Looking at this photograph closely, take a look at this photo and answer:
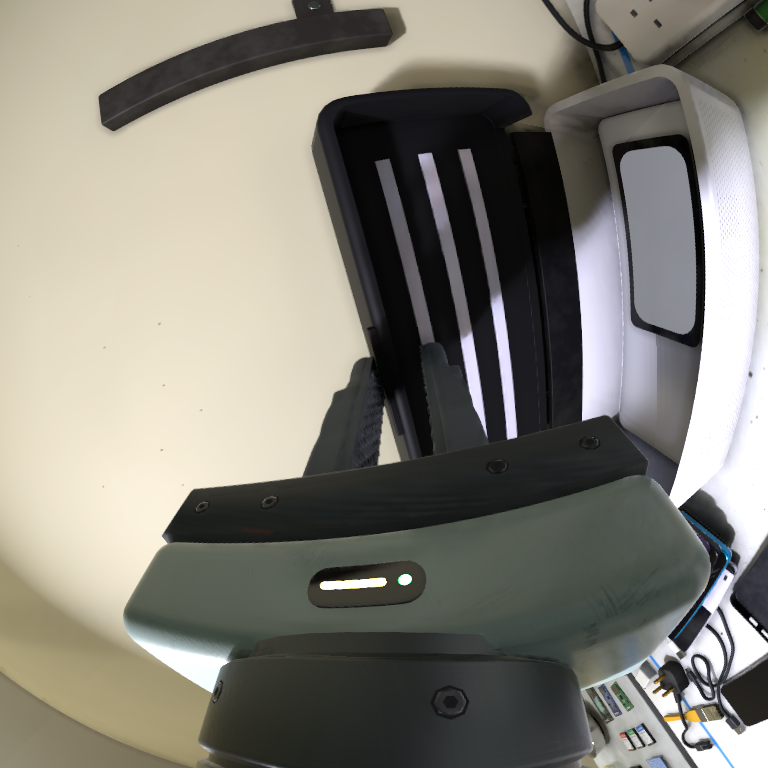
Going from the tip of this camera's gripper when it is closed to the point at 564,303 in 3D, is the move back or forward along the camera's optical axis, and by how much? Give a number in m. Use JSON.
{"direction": "forward", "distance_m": 0.036}

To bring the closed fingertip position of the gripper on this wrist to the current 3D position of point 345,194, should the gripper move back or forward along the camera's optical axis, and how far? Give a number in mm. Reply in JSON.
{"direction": "back", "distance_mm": 53}

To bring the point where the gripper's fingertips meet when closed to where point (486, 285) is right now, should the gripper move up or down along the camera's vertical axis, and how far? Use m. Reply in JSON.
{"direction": "up", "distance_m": 0.052}

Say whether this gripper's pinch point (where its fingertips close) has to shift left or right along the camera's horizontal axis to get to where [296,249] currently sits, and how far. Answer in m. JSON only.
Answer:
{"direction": "left", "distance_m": 0.062}

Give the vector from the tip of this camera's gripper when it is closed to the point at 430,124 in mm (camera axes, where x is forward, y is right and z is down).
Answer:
(-30, 16, -137)

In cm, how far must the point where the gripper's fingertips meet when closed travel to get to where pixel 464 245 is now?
8.1

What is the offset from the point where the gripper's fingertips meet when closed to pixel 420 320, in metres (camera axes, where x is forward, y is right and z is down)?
(0.008, 0.011, -0.029)

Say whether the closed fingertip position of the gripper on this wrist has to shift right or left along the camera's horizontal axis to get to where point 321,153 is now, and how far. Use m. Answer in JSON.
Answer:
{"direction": "left", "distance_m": 0.038}

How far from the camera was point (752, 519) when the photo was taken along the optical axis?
0.489 feet

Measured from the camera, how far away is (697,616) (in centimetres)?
18.9

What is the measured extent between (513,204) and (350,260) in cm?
11.2

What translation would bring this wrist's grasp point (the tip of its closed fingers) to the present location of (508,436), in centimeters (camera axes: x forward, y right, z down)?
(5.6, 8.1, 4.5)

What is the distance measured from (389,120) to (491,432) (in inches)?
8.25

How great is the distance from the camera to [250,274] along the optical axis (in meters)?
0.194

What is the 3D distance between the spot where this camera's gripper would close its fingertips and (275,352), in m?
0.085

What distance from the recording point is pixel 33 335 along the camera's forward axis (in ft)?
0.534

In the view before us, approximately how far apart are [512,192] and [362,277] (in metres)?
0.117

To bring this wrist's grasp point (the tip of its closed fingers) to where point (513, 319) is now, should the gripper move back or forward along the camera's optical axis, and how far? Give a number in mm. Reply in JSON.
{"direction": "forward", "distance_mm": 25}

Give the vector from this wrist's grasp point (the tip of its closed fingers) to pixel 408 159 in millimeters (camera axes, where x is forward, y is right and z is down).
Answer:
(-25, 4, -114)

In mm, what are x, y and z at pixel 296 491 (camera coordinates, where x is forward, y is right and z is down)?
(75, -20, 24)
